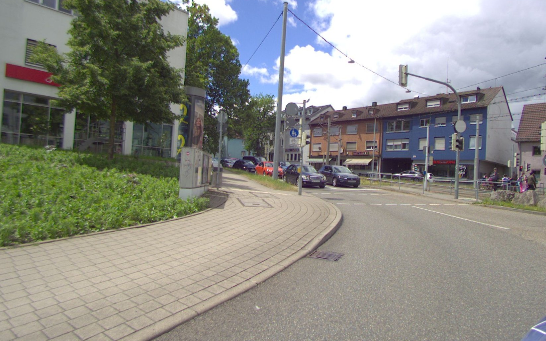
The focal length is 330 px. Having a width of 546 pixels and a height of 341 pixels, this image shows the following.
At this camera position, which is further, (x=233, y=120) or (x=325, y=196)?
(x=233, y=120)

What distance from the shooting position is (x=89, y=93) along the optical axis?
539 inches

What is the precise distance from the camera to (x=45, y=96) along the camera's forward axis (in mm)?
21526

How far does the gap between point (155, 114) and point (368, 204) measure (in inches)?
410

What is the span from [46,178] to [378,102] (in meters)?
56.3

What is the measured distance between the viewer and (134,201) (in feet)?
25.9

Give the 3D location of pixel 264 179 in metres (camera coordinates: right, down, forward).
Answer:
(-0.46, 0.50, 19.08)

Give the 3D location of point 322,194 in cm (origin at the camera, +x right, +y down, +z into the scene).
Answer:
(239, 111, 1582)

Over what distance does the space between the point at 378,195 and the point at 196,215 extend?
11.1 m

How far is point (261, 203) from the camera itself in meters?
10.0

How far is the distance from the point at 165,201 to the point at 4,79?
1900 centimetres

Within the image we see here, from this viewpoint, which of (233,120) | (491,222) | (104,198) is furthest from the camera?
(233,120)

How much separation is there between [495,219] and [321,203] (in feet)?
17.0

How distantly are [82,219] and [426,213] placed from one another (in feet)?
31.4

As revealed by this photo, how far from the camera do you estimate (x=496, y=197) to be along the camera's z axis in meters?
13.7

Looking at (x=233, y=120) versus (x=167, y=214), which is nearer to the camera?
(x=167, y=214)

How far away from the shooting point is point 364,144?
5395 centimetres

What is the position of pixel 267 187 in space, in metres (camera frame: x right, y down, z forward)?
(-0.26, 0.82, 16.17)

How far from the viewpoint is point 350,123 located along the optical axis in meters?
56.4

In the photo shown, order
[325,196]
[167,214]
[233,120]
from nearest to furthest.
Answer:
1. [167,214]
2. [325,196]
3. [233,120]

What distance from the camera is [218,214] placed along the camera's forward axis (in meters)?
8.06

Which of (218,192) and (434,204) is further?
(434,204)

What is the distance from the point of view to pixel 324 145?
60263mm
